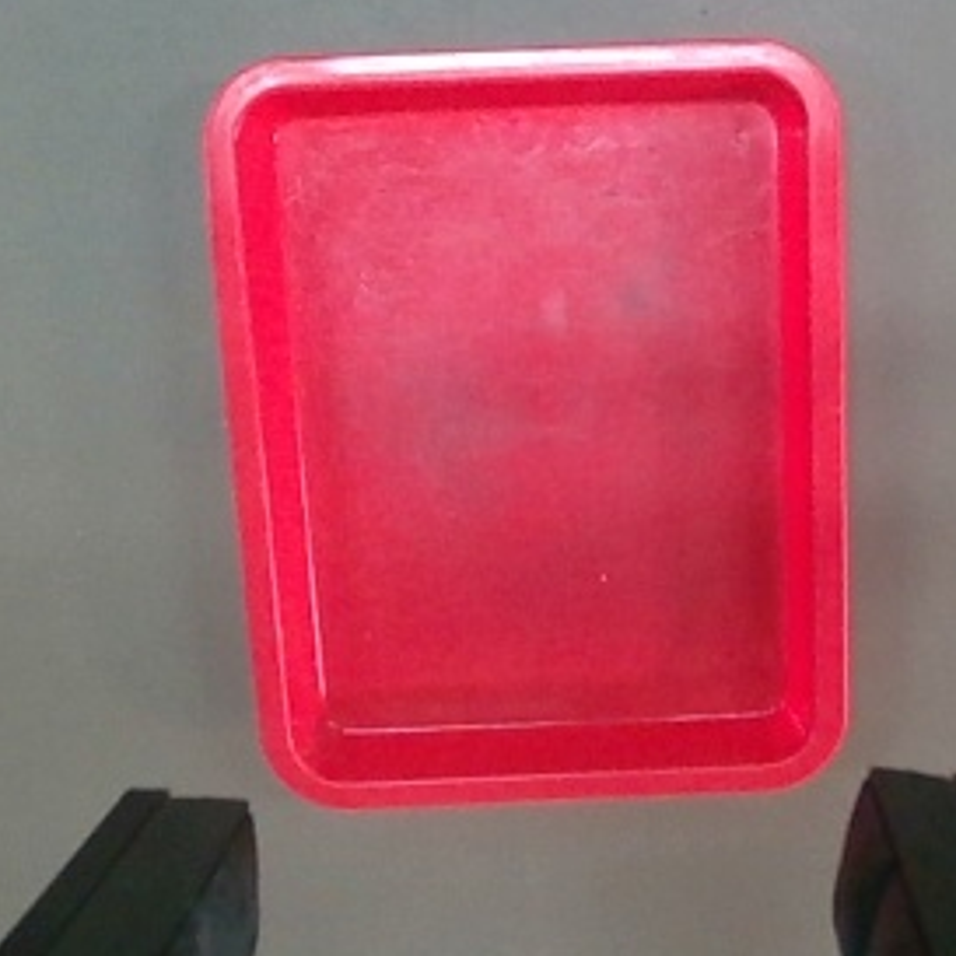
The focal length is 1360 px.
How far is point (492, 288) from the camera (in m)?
0.600
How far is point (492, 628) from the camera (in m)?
0.629
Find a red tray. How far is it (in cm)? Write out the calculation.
Pixel: (534, 285)
Edge pixels: (519, 54), (549, 795)
Apparent size = √((549 - 519)² + (795 - 54)²) = 742 px
Physical size ≈ 32.9 cm
Depth = focal length × physical size / apparent size = 1360 × 32.9 / 742 = 60.3 cm
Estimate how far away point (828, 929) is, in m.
0.666
